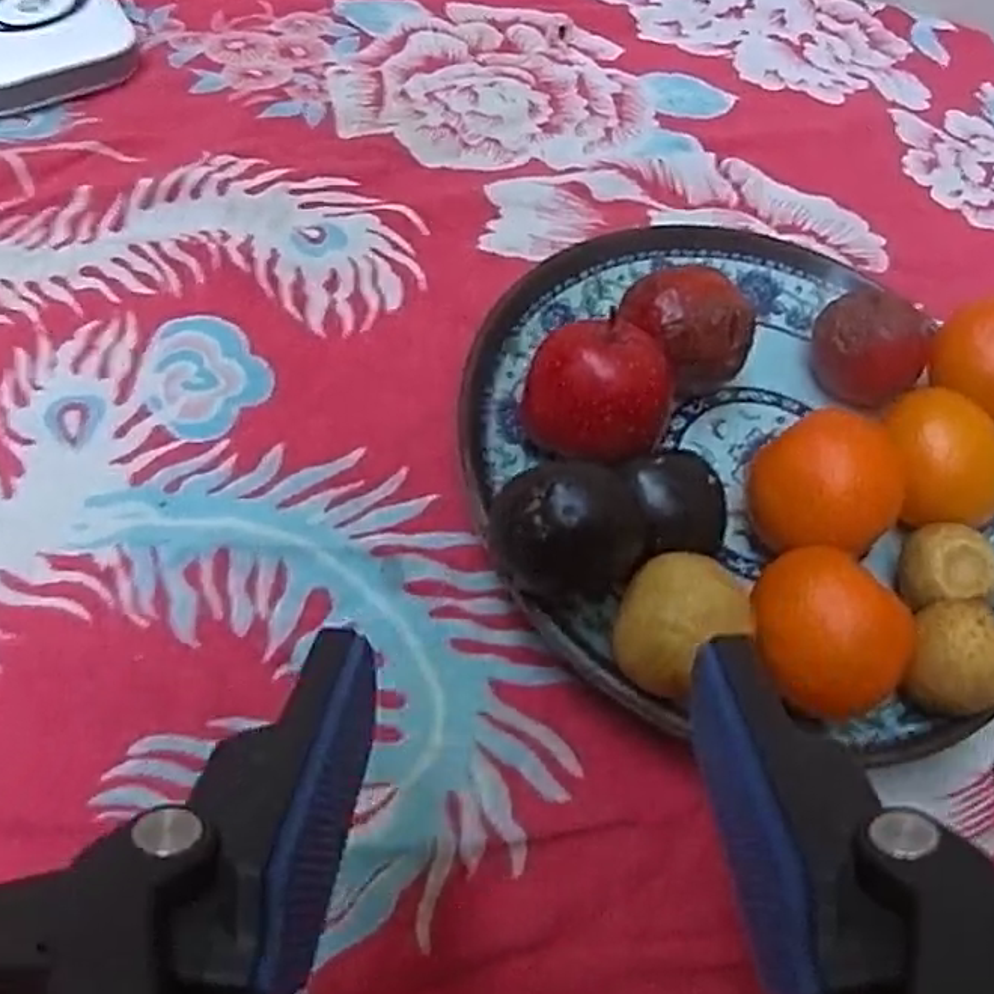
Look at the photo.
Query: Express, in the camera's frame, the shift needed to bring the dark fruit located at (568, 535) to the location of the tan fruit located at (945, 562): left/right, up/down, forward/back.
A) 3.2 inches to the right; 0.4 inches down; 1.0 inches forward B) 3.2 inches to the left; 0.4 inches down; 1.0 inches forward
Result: A)
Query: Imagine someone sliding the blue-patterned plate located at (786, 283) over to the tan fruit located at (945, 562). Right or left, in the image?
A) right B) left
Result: A)
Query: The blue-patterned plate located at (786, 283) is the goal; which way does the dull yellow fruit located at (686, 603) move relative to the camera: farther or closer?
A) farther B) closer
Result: A)
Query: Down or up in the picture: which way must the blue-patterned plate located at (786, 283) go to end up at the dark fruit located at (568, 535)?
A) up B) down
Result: B)
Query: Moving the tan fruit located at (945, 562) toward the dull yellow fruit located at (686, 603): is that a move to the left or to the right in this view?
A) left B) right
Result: A)
